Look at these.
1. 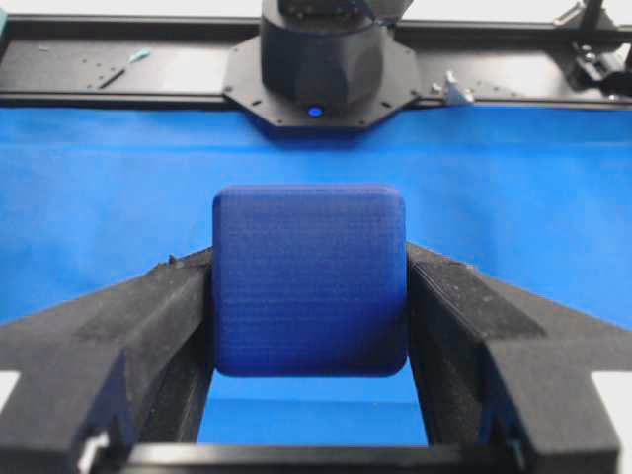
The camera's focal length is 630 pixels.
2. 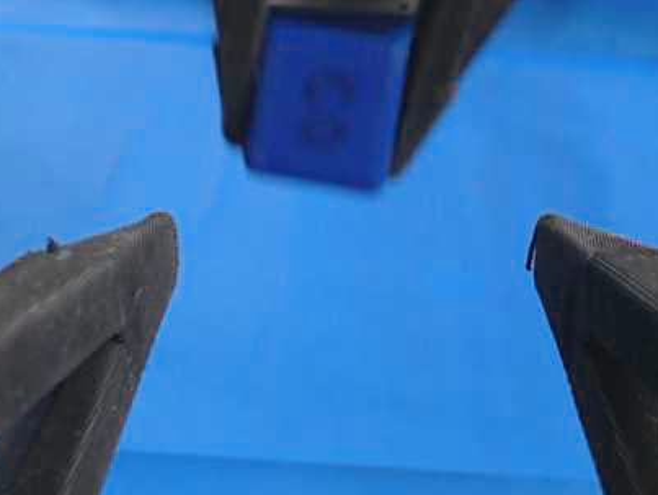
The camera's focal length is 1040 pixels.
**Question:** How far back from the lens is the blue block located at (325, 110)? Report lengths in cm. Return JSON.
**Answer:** {"result_cm": 20.9}

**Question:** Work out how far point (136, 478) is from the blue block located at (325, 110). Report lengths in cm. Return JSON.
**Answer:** {"result_cm": 25.3}

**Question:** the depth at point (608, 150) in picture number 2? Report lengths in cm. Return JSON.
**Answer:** {"result_cm": 56.2}

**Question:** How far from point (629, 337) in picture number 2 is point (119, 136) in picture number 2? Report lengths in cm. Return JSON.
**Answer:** {"result_cm": 45.0}

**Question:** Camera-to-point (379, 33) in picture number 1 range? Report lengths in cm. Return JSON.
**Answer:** {"result_cm": 60.4}

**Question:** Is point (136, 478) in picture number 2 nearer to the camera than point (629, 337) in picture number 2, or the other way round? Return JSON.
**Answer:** {"result": "point (629, 337) in picture number 2"}

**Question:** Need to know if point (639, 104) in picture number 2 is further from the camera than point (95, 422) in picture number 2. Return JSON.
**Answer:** {"result": true}

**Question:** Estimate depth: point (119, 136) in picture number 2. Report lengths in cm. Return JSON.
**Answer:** {"result_cm": 54.4}

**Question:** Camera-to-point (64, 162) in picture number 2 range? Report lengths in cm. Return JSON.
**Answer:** {"result_cm": 53.0}

